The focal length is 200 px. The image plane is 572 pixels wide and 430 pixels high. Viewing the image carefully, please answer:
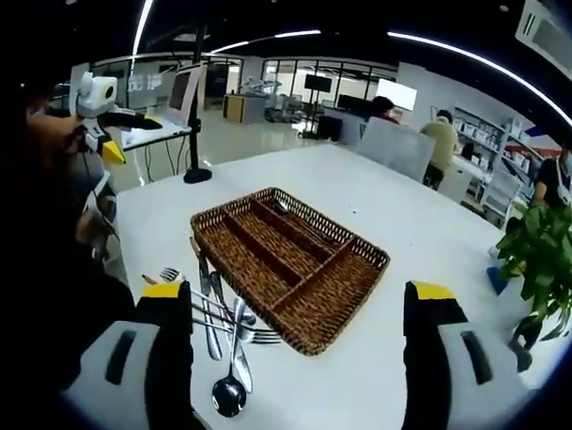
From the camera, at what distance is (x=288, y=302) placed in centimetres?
30.1

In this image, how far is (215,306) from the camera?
291 mm

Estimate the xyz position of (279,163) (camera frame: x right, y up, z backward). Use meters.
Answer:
(-0.028, 0.218, -0.821)

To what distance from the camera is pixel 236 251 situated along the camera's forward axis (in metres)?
0.394

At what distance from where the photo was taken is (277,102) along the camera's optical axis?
511.5 centimetres

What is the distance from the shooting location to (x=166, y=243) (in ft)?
1.250

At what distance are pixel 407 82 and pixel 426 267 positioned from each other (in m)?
6.435

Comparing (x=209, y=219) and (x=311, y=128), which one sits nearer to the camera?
(x=209, y=219)

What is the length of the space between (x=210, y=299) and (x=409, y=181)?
1025mm

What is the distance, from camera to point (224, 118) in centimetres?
513.9

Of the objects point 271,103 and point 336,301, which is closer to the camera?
point 336,301

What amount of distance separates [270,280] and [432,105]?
20.907 ft

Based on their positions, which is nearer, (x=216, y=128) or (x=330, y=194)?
(x=330, y=194)

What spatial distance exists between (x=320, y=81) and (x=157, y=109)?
4.901 metres

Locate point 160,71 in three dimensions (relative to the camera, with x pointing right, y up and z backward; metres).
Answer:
(-4.000, 4.295, -4.030)

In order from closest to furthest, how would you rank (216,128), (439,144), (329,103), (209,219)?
(209,219) → (439,144) → (216,128) → (329,103)

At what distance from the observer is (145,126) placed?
29.6cm

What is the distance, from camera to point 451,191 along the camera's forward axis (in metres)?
2.129

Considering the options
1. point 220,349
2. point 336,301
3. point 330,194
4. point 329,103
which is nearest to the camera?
point 220,349

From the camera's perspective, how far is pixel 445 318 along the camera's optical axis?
5.9 centimetres

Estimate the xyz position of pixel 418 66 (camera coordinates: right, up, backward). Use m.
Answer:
(3.918, 4.324, -3.642)

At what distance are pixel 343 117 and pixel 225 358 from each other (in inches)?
188.77

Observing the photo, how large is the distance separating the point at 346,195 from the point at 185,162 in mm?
2671
